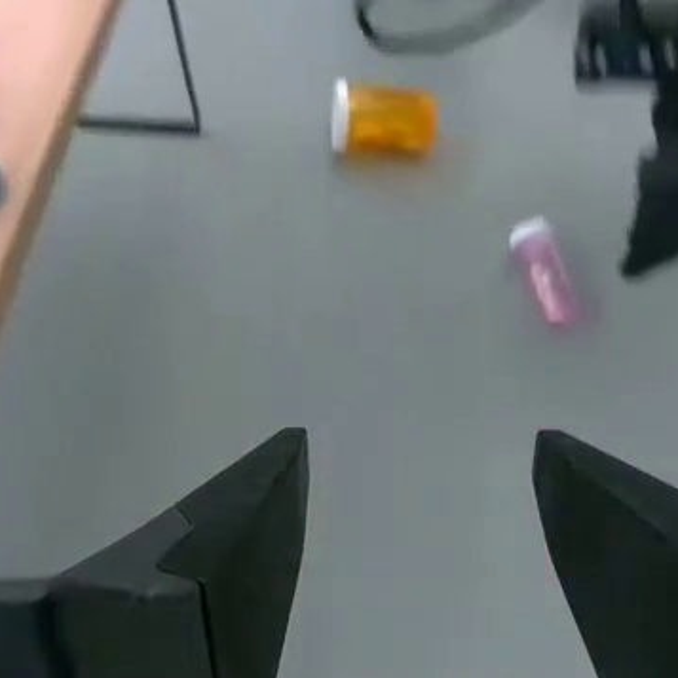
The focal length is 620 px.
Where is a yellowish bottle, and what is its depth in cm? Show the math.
Position in the image: (386, 116)
Edges: (331, 118), (435, 118)
Span in the image = 435 - 331 = 104 px
Real span ≈ 7.1 cm
Depth = focal length * real span / span in the image = 620 * 7.1 / 104 = 42.3 cm
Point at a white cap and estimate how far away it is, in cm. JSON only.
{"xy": [339, 120], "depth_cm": 41.5}
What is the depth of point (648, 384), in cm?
36.4
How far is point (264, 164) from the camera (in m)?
0.425
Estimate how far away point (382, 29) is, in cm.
49.7
